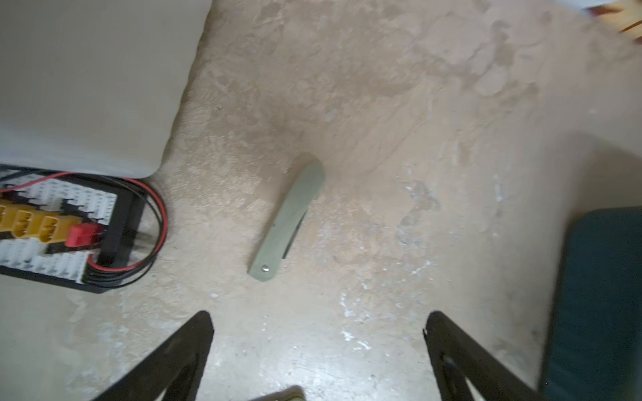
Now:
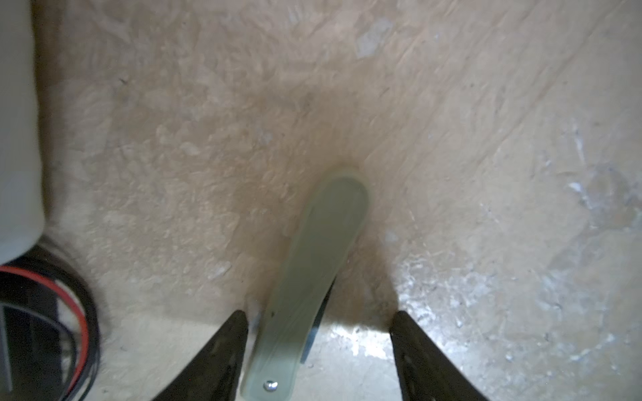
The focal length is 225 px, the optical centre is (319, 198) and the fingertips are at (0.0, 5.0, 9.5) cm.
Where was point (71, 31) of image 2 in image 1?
[199, 83]
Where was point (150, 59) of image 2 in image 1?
[234, 102]
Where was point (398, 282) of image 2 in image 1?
[335, 223]
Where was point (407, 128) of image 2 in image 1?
[342, 152]
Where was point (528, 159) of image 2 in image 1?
[390, 173]
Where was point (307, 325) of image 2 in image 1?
[288, 235]
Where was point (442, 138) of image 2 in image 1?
[356, 159]
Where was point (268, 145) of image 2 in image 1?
[281, 148]
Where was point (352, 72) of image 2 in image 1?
[321, 126]
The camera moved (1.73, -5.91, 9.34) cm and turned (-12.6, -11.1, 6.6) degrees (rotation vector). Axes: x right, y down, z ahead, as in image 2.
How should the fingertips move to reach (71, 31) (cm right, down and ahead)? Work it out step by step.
Match in image 1: (199, 83)
Lens distortion: small
Corrected for the turn = (199, 83) rotated by (12.6, 11.1, -6.6) degrees = (223, 40)
Shift in x = 223 - 71 = 152 px
Pixels from centre = 223 - 319 = -96 px
Depth = (focal length * move right - pixels from centre * move ahead) / shift = (225 * 1.73 - (-96) * 9.34) / 152 = (389.25 - (-896.64)) / 152 = 1285.89 / 152 = 8.5 cm
Right of the camera ≈ -9.4 cm
Down from the camera ≈ -5.9 cm
From the fingertips = (right, down, depth) - fingertips = (-9.4, -5.9, 8.5) - (0.0, 5.0, 9.5) = (-9.4, -10.9, -1.0) cm
Between the fingers? no
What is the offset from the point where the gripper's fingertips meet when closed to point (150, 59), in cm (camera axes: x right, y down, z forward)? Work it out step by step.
Match in image 1: (234, 102)
Lens distortion: small
Corrected for the turn = (234, 102) rotated by (12.6, 11.1, -6.6) degrees = (260, 54)
Shift in x = 260 - 150 = 110 px
Pixels from centre = 260 - 319 = -59 px
Depth = (focal length * move right - pixels from centre * move ahead) / shift = (225 * 1.73 - (-59) * 9.34) / 110 = (389.25 - (-551.06)) / 110 = 940.31 / 110 = 8.5 cm
Right of the camera ≈ -6.4 cm
Down from the camera ≈ -4.9 cm
From the fingertips = (right, down, depth) - fingertips = (-6.4, -4.9, 8.5) - (0.0, 5.0, 9.5) = (-6.4, -9.9, -1.0) cm
Between the fingers? no
